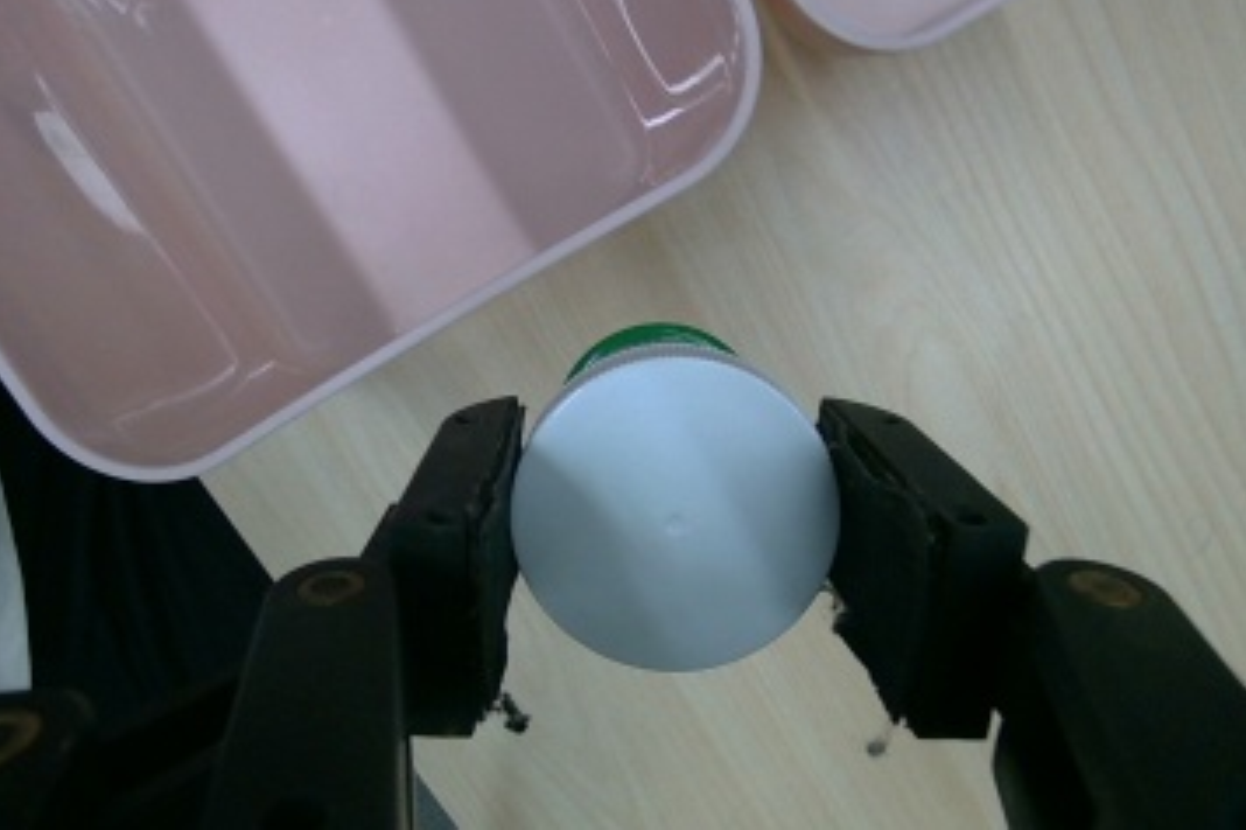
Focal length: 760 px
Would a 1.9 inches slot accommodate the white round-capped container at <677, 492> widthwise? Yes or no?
Yes.
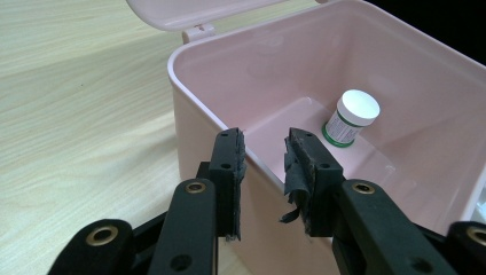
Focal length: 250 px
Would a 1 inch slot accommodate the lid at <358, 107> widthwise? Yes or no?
No.
